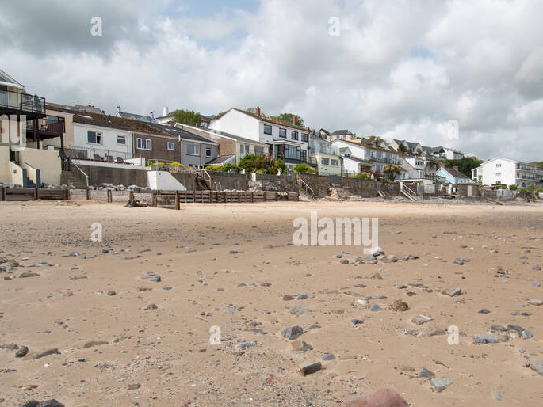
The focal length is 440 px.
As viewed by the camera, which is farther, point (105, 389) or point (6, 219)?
point (6, 219)

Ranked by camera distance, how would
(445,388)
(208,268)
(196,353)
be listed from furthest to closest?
1. (208,268)
2. (196,353)
3. (445,388)

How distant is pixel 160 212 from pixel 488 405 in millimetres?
25970

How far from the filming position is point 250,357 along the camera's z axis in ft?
16.1

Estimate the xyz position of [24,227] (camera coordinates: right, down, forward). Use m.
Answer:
(-9.10, 1.08, 18.20)

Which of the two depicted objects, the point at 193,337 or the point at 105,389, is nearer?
the point at 105,389

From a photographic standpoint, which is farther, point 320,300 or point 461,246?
point 461,246

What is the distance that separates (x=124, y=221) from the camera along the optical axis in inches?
867

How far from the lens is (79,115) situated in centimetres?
5906

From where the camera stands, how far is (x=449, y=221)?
1095 inches

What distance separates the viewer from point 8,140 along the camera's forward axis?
45015 millimetres

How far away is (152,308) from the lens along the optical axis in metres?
6.94

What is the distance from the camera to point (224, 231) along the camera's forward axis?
18682 millimetres

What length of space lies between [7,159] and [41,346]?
3905 cm

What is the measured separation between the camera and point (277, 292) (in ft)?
25.6

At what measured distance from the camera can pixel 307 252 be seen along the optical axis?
40.6 ft

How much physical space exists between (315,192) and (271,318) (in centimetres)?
5097

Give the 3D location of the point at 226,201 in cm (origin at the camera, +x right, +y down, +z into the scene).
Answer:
(-389, 6, 4223)

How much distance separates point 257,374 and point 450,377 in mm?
2015

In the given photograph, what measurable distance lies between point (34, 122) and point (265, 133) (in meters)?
36.1

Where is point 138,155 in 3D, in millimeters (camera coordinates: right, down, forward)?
(-16355, -5562, 60815)

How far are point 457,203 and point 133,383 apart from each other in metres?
67.7

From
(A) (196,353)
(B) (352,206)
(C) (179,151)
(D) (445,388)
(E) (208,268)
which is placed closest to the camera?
(D) (445,388)
